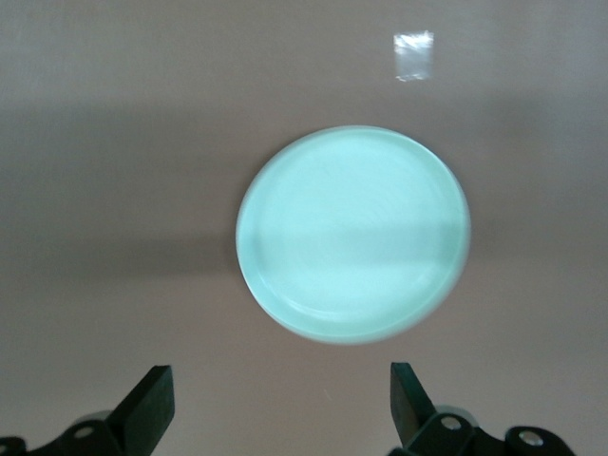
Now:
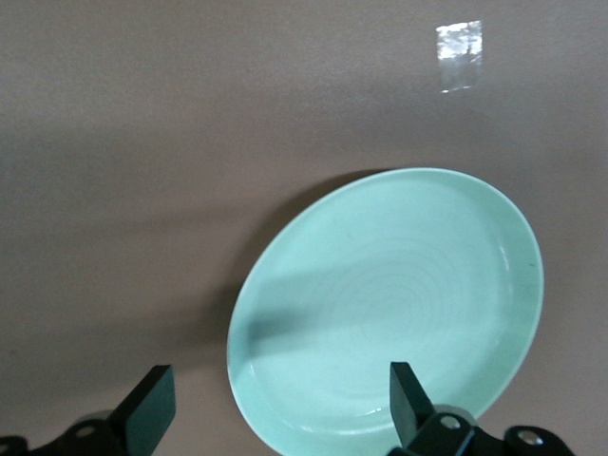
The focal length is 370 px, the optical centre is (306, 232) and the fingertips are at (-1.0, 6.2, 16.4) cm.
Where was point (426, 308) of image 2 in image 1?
[382, 236]
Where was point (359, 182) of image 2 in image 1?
[335, 134]
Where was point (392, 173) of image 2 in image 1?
[357, 130]
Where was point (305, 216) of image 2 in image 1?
[296, 153]
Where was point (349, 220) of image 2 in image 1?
[327, 162]
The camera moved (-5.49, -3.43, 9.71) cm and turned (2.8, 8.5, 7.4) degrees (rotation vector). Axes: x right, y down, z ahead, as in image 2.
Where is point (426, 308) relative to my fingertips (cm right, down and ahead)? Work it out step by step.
In image 1: (382, 236)
Lens distortion: small
With the camera's turn undone = (382, 236) rotated by (-2.8, -8.5, -7.4) degrees = (327, 248)
Shift in x = 327 - 426 = -99 px
Pixels from centre = 327 - 306 = 21 px
Depth = (focal length · move right - pixels from centre · move ahead) / shift = (370 · (-5.49) - 21 · 9.71) / (-99) = (-2031.3 - 203.91) / (-99) = -2235.21 / (-99) = 22.6 cm
Right of the camera = (x - centre x) · depth / focal length = (426 - 306) · 22.6 / 370 = 7.3 cm
Down from the camera = (y - centre y) · depth / focal length = (308 - 232) · 22.6 / 370 = 4.6 cm
From the fingertips = (right, down, depth) - fingertips = (7.3, 4.6, 22.6) - (-1.0, 6.2, 16.4) = (8.3, -1.6, 6.2) cm
If I closed now, would that point be between the fingertips? no
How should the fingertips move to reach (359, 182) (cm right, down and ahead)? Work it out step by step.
In image 1: (335, 134)
Lens distortion: small
With the camera's turn undone = (335, 134) rotated by (-2.8, -8.5, -7.4) degrees = (269, 154)
Shift in x = 269 - 359 = -90 px
Pixels from centre = 269 - 306 = -37 px
Depth = (focal length · move right - pixels from centre · move ahead) / shift = (370 · (-5.49) - (-37) · 9.71) / (-90) = (-2031.3 - (-359.27)) / (-90) = -1672.03 / (-90) = 18.6 cm
Right of the camera = (x - centre x) · depth / focal length = (359 - 306) · 18.6 / 370 = 2.7 cm
Down from the camera = (y - centre y) · depth / focal length = (182 - 232) · 18.6 / 370 = -2.5 cm
From the fingertips = (right, down, depth) - fingertips = (2.7, -2.5, 18.6) - (-1.0, 6.2, 16.4) = (3.7, -8.7, 2.2) cm
If I closed now, would that point be between the fingertips? no
